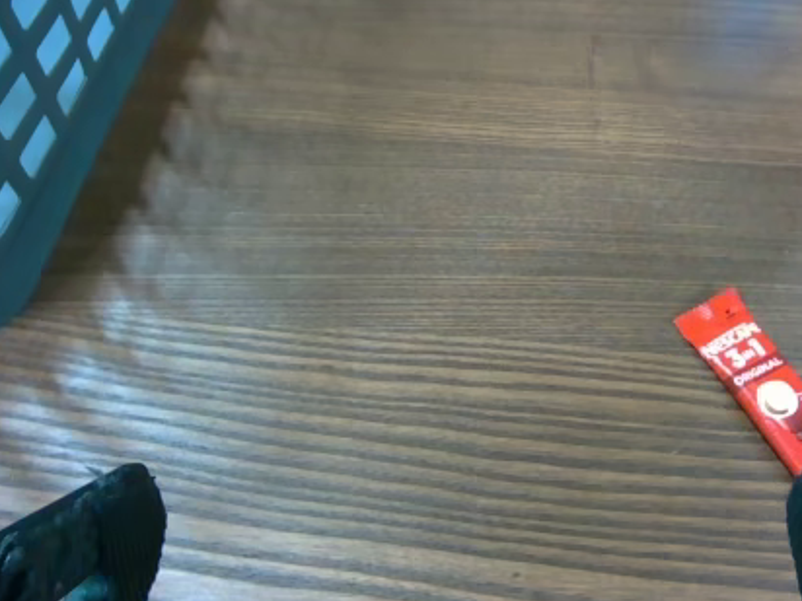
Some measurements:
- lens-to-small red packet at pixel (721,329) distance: 0.288m.
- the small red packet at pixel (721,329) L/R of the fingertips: Right.
